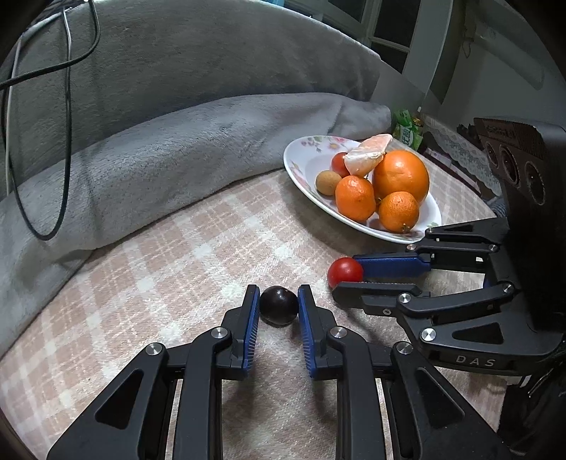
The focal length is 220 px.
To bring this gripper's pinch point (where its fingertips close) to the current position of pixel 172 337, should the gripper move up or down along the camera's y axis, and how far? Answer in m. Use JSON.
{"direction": "down", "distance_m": 0.024}

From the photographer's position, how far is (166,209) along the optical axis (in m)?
0.157

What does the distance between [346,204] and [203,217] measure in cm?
11.7

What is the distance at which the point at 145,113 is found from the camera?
13.8 centimetres

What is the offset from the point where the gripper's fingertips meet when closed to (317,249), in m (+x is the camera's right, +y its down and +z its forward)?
(0.031, -0.024, 0.039)

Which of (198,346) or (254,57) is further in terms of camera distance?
(254,57)

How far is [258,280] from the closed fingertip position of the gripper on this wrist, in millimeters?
18

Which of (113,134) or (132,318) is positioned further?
(113,134)

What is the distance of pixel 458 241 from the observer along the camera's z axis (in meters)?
0.115

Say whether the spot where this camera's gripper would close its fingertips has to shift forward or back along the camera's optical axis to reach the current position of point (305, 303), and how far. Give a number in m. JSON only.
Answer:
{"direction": "back", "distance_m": 0.029}

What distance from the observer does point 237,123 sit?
0.177m

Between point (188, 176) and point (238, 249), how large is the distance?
7.2 cm

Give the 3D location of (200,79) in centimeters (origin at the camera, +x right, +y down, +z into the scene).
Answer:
(-7.3, -14.5, 15.4)

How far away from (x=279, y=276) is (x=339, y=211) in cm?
7.7

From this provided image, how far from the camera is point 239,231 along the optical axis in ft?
0.550

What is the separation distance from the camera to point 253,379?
0.325ft

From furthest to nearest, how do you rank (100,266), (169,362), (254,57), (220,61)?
(254,57) > (220,61) > (100,266) > (169,362)

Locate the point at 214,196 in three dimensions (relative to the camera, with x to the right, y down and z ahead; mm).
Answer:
(-59, -35, 190)

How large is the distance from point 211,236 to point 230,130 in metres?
0.094

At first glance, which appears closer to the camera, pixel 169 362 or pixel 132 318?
pixel 169 362

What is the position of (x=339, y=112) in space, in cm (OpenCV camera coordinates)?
(9.3, -19.1, 29.1)

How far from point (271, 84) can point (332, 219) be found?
17.9cm

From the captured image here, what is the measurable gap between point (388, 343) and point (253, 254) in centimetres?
11.6

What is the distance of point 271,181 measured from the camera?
219mm

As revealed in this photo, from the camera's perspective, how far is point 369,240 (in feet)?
0.606

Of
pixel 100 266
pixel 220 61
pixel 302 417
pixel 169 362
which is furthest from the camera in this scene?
pixel 220 61

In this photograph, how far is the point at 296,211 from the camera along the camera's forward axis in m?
0.194
